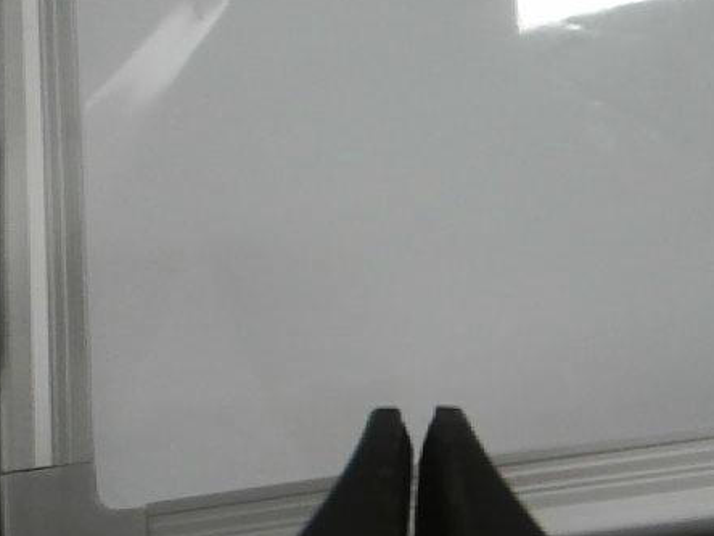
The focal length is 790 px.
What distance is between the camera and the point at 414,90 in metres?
0.189

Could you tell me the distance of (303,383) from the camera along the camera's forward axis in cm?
18.4

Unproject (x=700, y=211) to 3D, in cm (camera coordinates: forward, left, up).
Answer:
(16.9, -7.5, 1.2)

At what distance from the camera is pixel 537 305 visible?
0.174m

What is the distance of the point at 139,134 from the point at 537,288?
0.350 feet

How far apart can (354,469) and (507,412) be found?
85mm

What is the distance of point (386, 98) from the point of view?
19.0 cm

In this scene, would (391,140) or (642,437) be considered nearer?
(642,437)

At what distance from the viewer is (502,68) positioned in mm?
185

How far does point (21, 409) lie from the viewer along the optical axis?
0.592 feet

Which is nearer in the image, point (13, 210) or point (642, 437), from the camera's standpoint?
point (642, 437)

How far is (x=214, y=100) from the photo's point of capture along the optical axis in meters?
0.201

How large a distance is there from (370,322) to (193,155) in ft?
0.203

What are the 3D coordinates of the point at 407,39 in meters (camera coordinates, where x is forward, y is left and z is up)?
(0.191, -0.012, 0.056)

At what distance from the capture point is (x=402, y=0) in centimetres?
19.3

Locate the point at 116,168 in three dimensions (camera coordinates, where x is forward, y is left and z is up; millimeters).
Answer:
(204, 60, 25)

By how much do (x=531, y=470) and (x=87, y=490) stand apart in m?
0.094

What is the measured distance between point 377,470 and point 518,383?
8.6 cm

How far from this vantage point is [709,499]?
0.153m

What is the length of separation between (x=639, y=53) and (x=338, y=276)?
0.087 m
